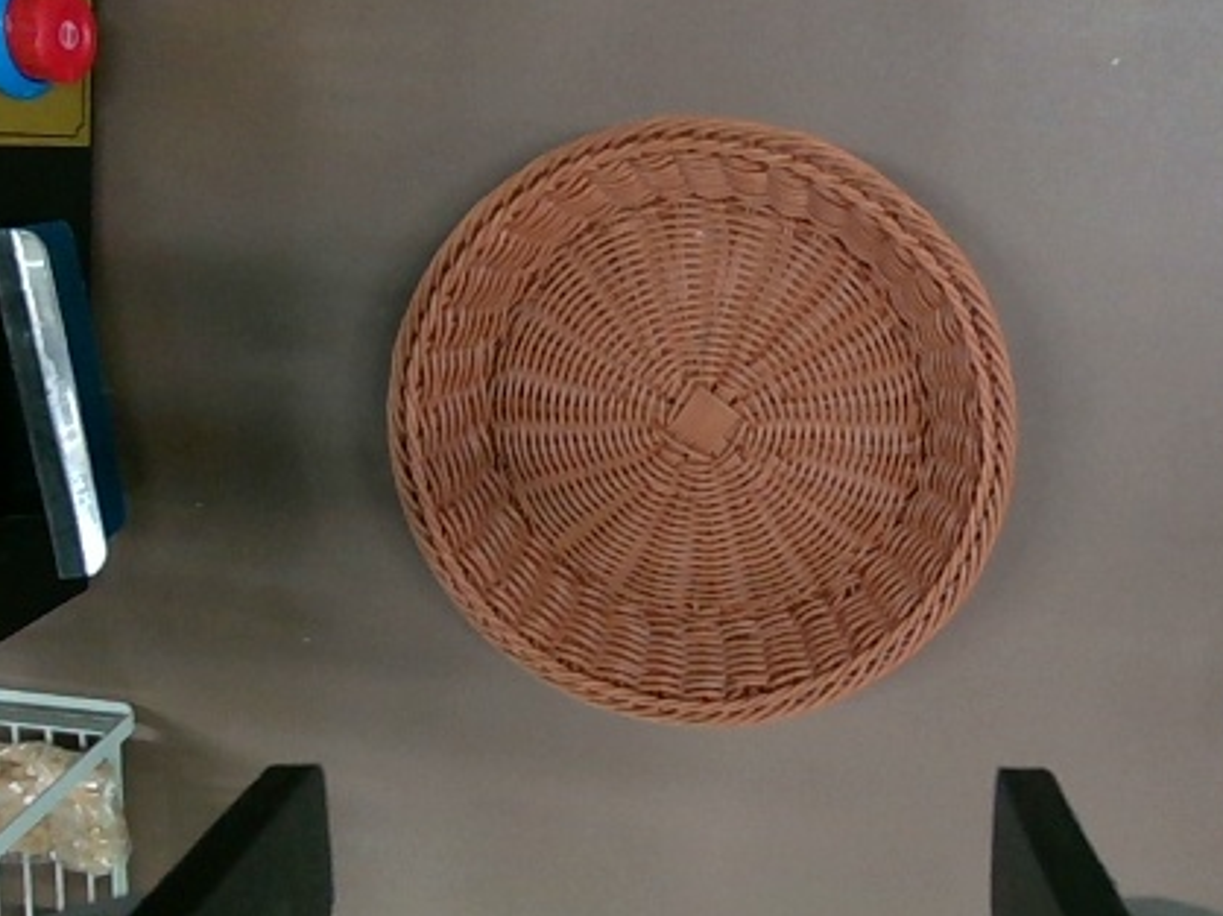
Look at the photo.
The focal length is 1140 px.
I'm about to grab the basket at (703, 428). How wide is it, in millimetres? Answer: Approximately 290 millimetres.
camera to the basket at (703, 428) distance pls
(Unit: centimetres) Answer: 57.1 centimetres, roughly.
